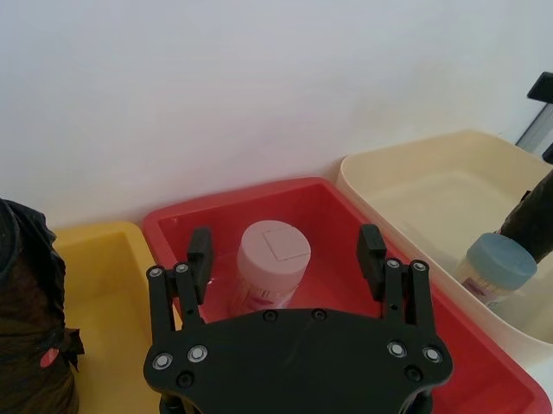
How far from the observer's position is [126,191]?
23.1 cm

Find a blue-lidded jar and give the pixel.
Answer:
(492, 268)

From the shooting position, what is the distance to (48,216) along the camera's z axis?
206 mm

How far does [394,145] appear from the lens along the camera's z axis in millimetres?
446

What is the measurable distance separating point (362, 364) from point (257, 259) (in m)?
0.13

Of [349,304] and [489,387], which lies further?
[349,304]

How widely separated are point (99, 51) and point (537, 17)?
0.55 m

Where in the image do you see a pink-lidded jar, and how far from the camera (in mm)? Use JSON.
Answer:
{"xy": [272, 268], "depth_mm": 227}

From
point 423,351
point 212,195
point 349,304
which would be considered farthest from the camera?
point 349,304

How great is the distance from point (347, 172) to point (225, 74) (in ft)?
0.69

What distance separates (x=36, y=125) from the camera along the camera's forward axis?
0.17 metres

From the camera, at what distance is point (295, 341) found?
113mm

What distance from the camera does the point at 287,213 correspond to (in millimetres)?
336

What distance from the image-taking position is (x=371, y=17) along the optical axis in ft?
0.93

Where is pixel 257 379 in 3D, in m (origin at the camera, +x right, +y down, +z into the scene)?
(-0.006, 0.052, 0.102)

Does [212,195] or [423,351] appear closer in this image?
[423,351]

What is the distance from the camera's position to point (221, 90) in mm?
234

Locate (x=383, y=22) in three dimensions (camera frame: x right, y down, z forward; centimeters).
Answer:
(9.5, -16.4, 29.7)

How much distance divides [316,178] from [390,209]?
18.5cm
